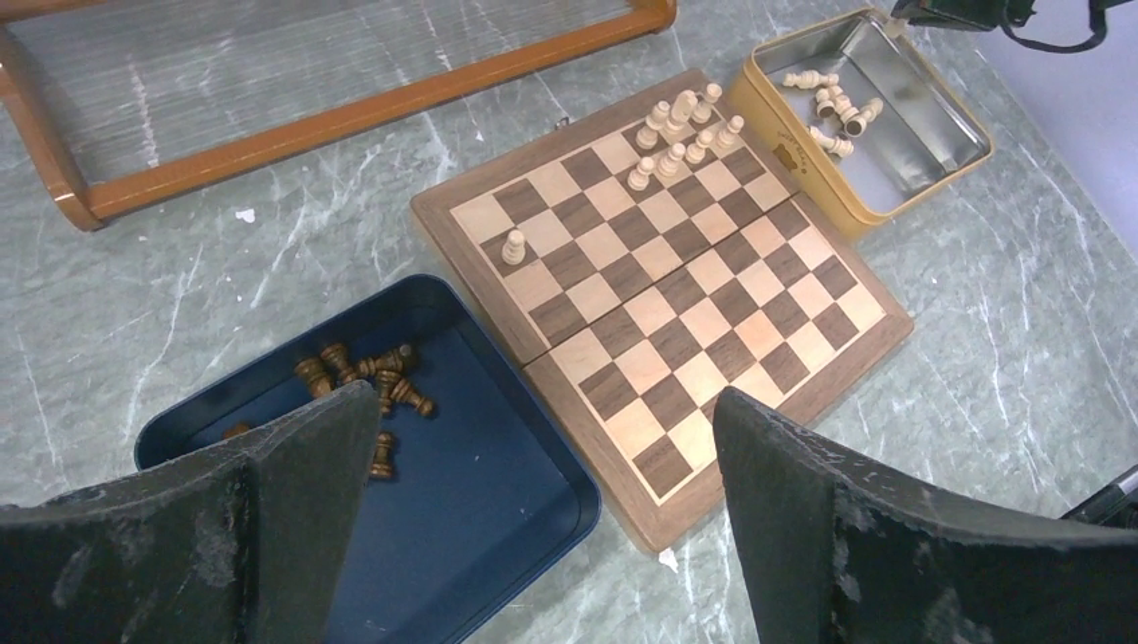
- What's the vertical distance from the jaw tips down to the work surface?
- about 24.2 cm
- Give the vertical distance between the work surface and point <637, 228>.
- about 2.4 cm
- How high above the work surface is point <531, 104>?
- about 0.0 cm
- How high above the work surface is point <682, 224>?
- about 2.5 cm
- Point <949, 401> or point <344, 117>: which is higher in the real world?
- point <344, 117>
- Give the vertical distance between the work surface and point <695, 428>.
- about 2.5 cm
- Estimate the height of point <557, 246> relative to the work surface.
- about 2.5 cm
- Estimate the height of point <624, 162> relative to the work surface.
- about 2.4 cm
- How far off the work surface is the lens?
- about 38.5 cm
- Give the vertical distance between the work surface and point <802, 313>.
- about 2.5 cm
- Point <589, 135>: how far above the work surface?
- about 2.4 cm
